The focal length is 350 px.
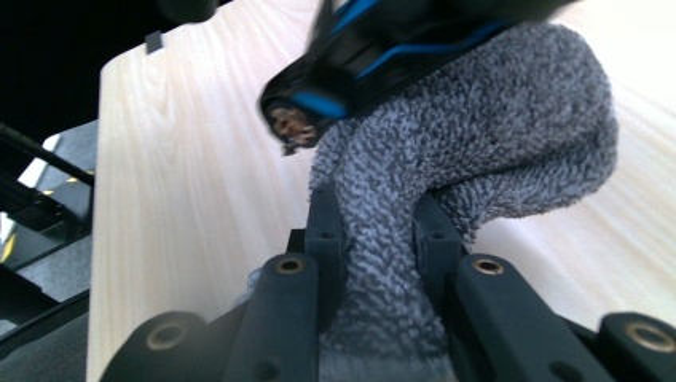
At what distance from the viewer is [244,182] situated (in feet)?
0.84

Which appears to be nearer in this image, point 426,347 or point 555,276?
point 426,347

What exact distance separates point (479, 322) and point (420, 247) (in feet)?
0.08

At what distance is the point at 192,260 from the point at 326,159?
0.17m

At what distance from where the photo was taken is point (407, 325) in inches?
2.83

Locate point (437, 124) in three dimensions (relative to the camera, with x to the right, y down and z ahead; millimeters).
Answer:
(25, -16, 86)

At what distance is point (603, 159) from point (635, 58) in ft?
0.69

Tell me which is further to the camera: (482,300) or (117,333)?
(117,333)

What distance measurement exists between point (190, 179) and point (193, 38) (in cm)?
22.2

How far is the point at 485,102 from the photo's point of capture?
0.274 feet

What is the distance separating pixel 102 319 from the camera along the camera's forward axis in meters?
0.22

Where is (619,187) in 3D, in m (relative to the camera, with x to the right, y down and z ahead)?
(0.152, -0.002, 0.185)

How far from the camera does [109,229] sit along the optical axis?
0.26 metres

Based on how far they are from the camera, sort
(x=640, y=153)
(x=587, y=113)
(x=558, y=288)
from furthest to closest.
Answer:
(x=640, y=153)
(x=558, y=288)
(x=587, y=113)

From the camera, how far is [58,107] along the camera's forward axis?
45.12 inches

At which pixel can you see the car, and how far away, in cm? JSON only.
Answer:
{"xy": [375, 54], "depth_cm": 8.9}

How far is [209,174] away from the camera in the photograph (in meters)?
0.27

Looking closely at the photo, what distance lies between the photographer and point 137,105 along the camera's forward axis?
353 millimetres
